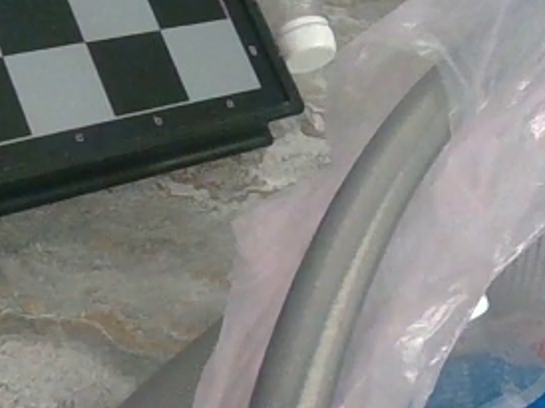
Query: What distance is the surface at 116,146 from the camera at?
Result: 353 mm
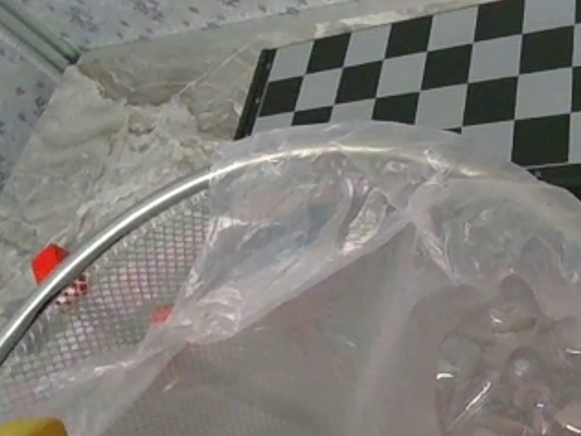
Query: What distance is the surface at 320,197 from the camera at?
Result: 235 mm
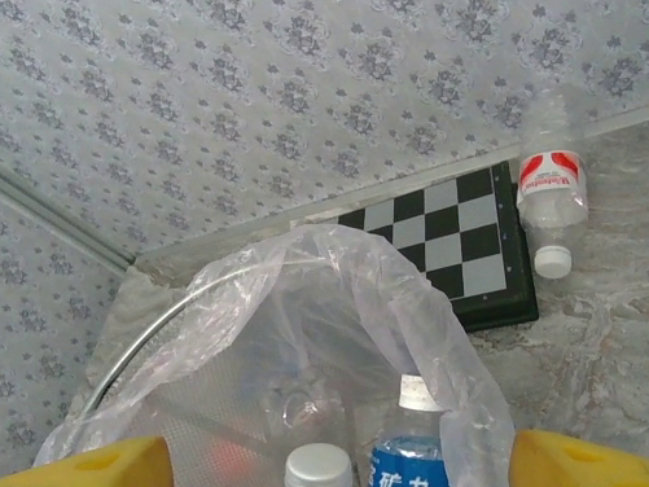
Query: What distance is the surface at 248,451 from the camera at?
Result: 331 mm
